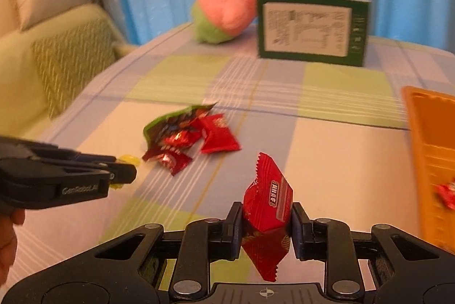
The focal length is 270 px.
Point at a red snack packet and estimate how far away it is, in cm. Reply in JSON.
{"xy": [267, 199], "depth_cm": 12.2}
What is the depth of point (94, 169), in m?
0.16
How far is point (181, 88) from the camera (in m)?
0.43
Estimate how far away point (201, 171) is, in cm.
29.5
